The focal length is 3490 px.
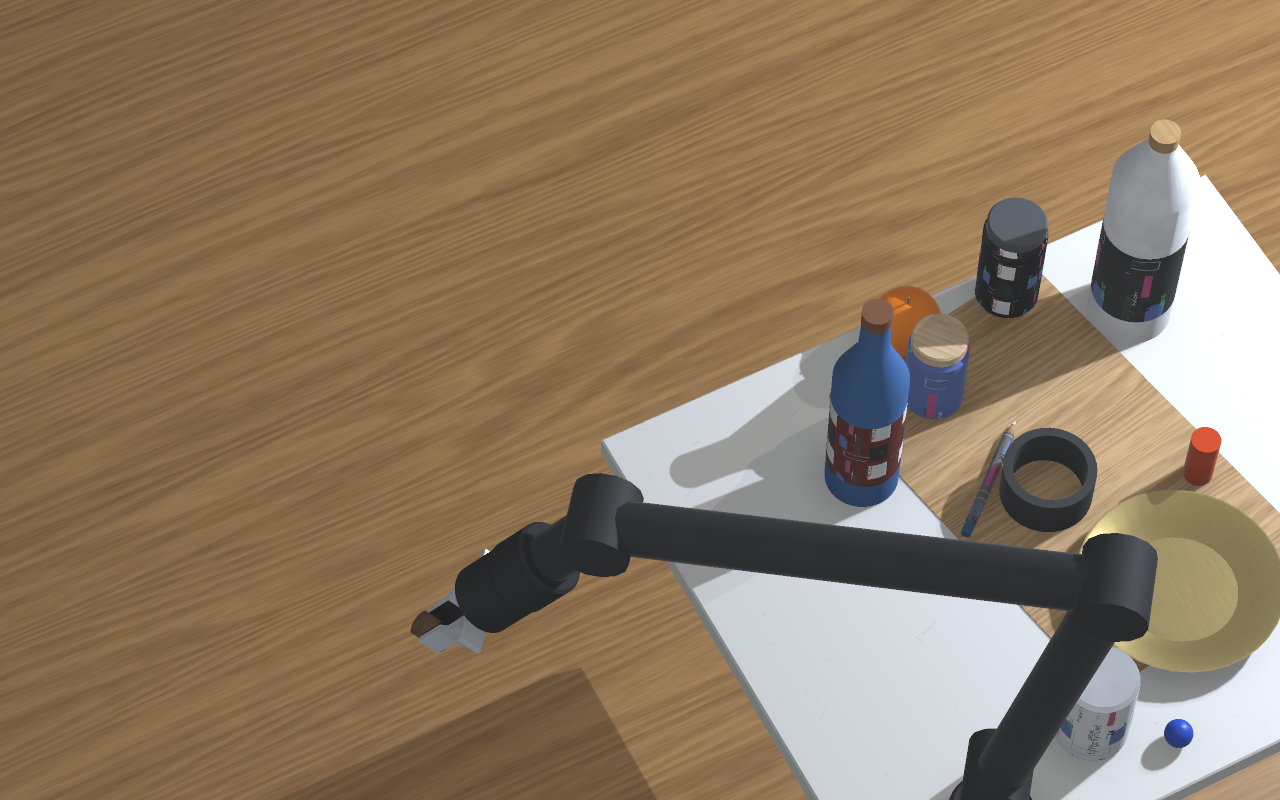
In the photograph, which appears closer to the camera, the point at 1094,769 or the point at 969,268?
the point at 1094,769

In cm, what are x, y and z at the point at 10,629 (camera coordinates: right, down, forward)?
(-78.0, 28.4, 431.9)

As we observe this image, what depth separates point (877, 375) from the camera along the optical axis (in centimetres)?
336.7

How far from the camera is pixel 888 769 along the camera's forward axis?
3.390 m

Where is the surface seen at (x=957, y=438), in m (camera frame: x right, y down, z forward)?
(0.327, 0.040, 3.590)

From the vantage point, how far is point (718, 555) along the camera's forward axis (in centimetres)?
302.9

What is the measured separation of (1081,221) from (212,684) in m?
1.310

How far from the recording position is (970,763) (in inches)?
128.27

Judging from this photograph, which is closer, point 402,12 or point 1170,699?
point 1170,699

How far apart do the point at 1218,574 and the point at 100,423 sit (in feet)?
5.294

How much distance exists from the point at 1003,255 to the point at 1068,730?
51.4cm

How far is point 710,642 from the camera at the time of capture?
4306mm

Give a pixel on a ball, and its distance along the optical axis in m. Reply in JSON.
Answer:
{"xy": [1178, 733], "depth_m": 3.380}

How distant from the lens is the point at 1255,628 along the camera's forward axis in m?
3.452

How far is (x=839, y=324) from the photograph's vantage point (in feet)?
14.952

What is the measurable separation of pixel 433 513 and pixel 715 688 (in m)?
0.432

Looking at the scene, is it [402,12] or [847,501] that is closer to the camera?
[847,501]

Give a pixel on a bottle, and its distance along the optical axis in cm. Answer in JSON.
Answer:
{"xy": [867, 413], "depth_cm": 339.6}

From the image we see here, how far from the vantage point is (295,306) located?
4.575 metres
